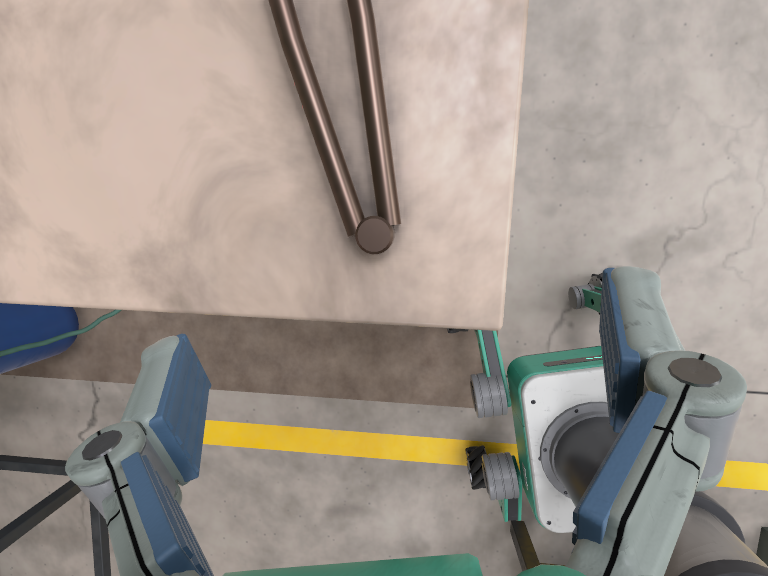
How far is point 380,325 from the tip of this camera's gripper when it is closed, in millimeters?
1012

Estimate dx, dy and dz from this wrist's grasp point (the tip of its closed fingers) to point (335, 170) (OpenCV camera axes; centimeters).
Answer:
(-3.6, -9.8, 15.7)

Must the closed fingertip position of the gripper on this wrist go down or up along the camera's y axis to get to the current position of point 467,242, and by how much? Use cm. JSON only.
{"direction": "up", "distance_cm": 4.8}

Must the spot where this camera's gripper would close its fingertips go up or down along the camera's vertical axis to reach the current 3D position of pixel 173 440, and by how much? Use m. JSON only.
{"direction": "down", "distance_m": 0.023}

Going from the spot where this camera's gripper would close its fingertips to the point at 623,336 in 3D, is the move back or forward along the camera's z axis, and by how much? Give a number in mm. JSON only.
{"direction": "back", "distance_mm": 40}

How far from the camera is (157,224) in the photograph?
319 millimetres

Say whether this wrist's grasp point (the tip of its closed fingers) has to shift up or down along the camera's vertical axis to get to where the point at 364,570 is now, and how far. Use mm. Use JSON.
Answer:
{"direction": "down", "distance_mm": 19}

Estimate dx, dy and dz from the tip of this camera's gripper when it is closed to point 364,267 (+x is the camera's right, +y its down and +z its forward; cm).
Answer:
(-1.7, -3.0, 18.4)

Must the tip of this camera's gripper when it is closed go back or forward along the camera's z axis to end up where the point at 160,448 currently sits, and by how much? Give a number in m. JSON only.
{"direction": "back", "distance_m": 0.031}

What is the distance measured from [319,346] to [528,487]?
0.643 meters

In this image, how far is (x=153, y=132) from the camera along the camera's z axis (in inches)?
12.19

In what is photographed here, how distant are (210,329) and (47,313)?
438 mm

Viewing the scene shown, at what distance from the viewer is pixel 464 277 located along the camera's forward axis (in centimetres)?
30.5

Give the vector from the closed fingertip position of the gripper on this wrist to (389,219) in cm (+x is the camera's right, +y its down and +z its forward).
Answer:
(0.2, -6.3, 15.9)

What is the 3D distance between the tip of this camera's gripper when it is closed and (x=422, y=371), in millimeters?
1047

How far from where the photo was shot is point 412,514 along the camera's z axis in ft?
3.961

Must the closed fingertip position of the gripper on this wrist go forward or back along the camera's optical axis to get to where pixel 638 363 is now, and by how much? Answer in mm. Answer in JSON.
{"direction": "back", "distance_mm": 46}

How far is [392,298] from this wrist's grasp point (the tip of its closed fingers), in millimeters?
185

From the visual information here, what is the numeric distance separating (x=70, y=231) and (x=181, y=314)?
93.0cm

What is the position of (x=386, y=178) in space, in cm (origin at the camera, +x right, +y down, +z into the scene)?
(0.2, -7.8, 28.1)
